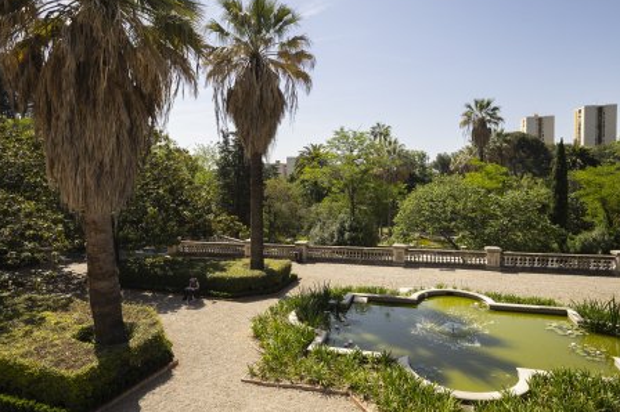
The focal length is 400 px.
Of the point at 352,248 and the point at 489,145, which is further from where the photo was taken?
the point at 489,145

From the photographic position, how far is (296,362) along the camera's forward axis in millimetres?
10433

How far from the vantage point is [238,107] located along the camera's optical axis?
16721mm

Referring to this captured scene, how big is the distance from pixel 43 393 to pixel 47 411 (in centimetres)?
48

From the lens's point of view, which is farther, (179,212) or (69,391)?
(179,212)

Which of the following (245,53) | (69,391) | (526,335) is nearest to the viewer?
(69,391)

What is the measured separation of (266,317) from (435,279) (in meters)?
10.0

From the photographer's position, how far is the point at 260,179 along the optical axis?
18.2 m

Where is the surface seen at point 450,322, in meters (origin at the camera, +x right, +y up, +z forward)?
(4.89, -4.06, 13.89)

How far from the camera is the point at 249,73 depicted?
16533mm

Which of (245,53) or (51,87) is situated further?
(245,53)

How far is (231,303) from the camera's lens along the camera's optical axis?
16.5m

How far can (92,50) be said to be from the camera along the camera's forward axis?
28.7 ft

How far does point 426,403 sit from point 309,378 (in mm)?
2884

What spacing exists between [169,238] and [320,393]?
38.1ft

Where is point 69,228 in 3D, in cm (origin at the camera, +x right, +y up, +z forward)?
(-1081, -103, 1828)

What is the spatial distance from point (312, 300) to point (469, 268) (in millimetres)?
11748

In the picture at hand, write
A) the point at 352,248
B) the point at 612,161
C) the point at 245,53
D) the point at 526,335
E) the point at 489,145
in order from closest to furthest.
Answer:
1. the point at 526,335
2. the point at 245,53
3. the point at 352,248
4. the point at 612,161
5. the point at 489,145

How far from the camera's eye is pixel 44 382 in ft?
28.7

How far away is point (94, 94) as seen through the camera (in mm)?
9016

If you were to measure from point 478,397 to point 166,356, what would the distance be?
26.0 ft

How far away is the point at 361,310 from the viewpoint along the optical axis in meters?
15.9

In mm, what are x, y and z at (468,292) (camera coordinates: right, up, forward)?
(6824, -3715, 17176)
